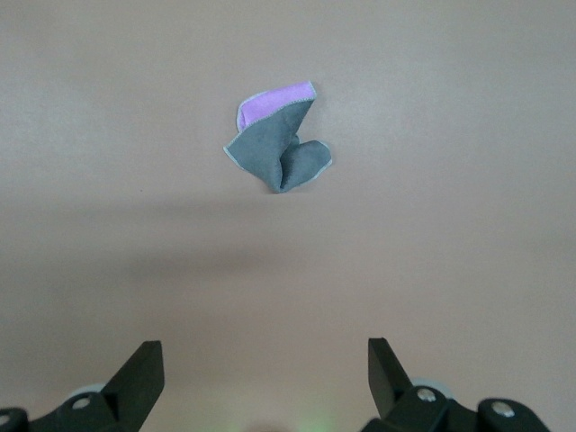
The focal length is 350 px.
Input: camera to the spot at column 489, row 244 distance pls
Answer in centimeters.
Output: 61.9cm
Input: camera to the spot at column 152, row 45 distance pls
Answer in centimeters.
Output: 54.9cm
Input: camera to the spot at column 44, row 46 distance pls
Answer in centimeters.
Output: 54.6cm
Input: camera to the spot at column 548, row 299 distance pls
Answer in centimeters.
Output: 64.1cm
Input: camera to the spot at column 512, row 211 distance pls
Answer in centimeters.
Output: 60.7cm
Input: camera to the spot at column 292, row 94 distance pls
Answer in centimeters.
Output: 56.4cm
